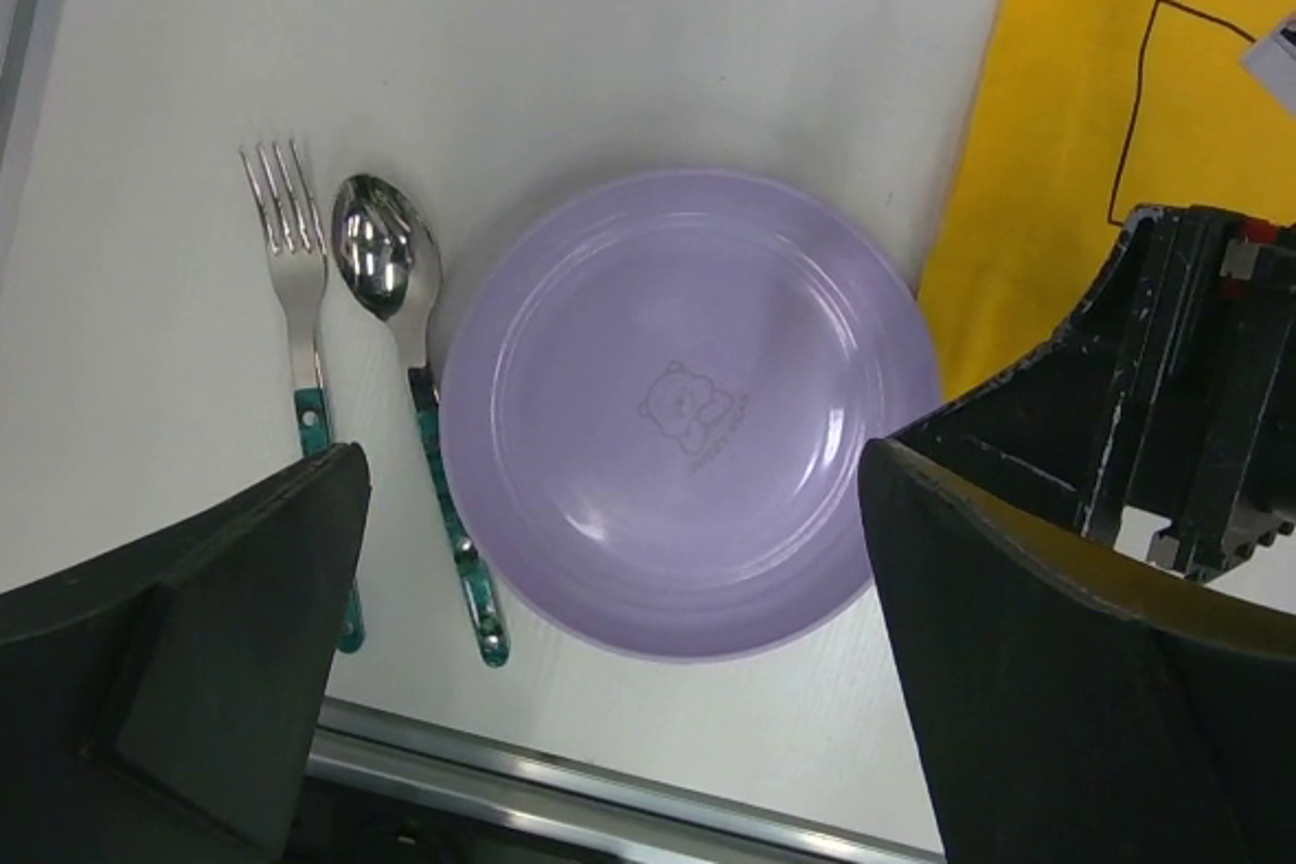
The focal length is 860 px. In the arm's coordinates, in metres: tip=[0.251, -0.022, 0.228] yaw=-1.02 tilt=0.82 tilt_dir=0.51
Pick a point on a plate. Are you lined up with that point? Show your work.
Plate: pixel (678, 362)
Spot straight below the gripper: (597, 373)
Error right in the image ≈ 0.034 m
Error up in the image ≈ 0.004 m
Image right, in the arm's axes = (cos(yaw), sin(yaw)) = (cos(-1.02), sin(-1.02)) = (0.523, -0.852)
Image up, in the arm's axes = (-sin(yaw), cos(yaw)) = (0.852, 0.523)
Move = error right × image right + error up × image up = 0.034 × (0.523, -0.852) + 0.004 × (0.852, 0.523) = (0.021, -0.027) m
Target = tip + move = (0.251, -0.022) + (0.021, -0.027) = (0.272, -0.049) m
Distance to move = √(0.021² + (-0.027)²) = 0.034 m
Lined up (within 0.02 m)? 0.034 ≥ 0.02, so no
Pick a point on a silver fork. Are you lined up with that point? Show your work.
Silver fork: pixel (290, 218)
Spot straight below the gripper: (597, 373)
Error right in the image ≈ -0.126 m
Error up in the image ≈ 0.066 m
Image right, in the arm's axes = (cos(yaw), sin(yaw)) = (cos(-1.02), sin(-1.02)) = (0.523, -0.852)
Image up, in the arm's axes = (-sin(yaw), cos(yaw)) = (0.852, 0.523)
Move = error right × image right + error up × image up = -0.126 × (0.523, -0.852) + 0.066 × (0.852, 0.523) = (-0.010, 0.142) m
Target = tip + move = (0.251, -0.022) + (-0.010, 0.142) = (0.241, 0.120) m
Distance to move = √((-0.010)² + 0.142²) = 0.142 m
Lined up (within 0.02 m)? 0.142 ≥ 0.02, so no
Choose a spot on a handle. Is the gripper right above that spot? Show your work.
Handle: pixel (485, 612)
Spot straight below the gripper: (597, 373)
Error right in the image ≈ -0.048 m
Error up in the image ≈ -0.103 m
Image right, in the arm's axes = (cos(yaw), sin(yaw)) = (cos(-1.02), sin(-1.02)) = (0.523, -0.852)
Image up, in the arm's axes = (-sin(yaw), cos(yaw)) = (0.852, 0.523)
Move = error right × image right + error up × image up = -0.048 × (0.523, -0.852) + (-0.103) × (0.852, 0.523) = (-0.113, -0.013) m
Target = tip + move = (0.251, -0.022) + (-0.113, -0.013) = (0.138, -0.035) m
Distance to move = √((-0.113)² + (-0.013)²) = 0.114 m
Lined up (within 0.02 m)? 0.114 ≥ 0.02, so no
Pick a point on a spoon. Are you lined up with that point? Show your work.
Spoon: pixel (382, 242)
Spot straight below the gripper: (597, 373)
Error right in the image ≈ -0.084 m
Error up in the image ≈ 0.054 m
Image right, in the arm's axes = (cos(yaw), sin(yaw)) = (cos(-1.02), sin(-1.02)) = (0.523, -0.852)
Image up, in the arm's axes = (-sin(yaw), cos(yaw)) = (0.852, 0.523)
Move = error right × image right + error up × image up = -0.084 × (0.523, -0.852) + 0.054 × (0.852, 0.523) = (0.002, 0.100) m
Target = tip + move = (0.251, -0.022) + (0.002, 0.100) = (0.253, 0.078) m
Distance to move = √(0.002² + 0.100²) = 0.100 m
Lined up (within 0.02 m)? 0.100 ≥ 0.02, so no
